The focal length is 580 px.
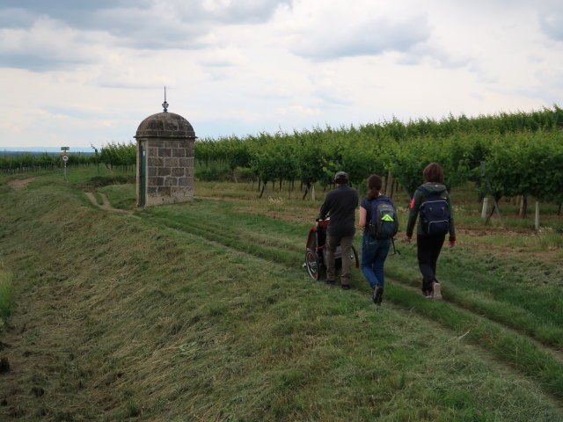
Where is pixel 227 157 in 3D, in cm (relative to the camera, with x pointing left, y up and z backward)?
(419, 413, -4462)

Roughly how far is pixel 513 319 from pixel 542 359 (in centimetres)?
162

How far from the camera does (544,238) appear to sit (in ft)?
42.3

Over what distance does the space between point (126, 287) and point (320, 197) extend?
16420 mm

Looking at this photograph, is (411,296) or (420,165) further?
(420,165)

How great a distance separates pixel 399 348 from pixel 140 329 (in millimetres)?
6285

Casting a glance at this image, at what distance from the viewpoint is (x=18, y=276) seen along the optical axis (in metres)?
17.7

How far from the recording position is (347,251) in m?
9.91

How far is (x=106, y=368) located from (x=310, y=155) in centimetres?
1842

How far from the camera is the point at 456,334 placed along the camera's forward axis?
7.74 meters

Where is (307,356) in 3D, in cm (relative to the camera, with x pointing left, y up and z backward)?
(-34, -189, -748)

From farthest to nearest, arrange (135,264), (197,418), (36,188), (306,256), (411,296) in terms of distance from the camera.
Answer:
(36,188)
(135,264)
(306,256)
(411,296)
(197,418)

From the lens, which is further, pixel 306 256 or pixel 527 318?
pixel 306 256

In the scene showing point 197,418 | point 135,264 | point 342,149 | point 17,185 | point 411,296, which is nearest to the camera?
point 197,418

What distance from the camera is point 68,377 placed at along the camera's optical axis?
10.5 metres

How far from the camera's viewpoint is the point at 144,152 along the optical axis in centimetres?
2398

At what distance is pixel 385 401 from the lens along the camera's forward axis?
600 cm

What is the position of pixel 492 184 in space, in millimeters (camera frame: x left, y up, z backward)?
(-6824, 869, -18641)

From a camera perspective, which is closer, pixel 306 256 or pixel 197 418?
pixel 197 418

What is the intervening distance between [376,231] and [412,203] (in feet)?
2.68

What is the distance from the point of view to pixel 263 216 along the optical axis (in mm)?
18625

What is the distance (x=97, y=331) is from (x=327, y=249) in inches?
222

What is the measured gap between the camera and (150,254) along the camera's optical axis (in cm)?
1536
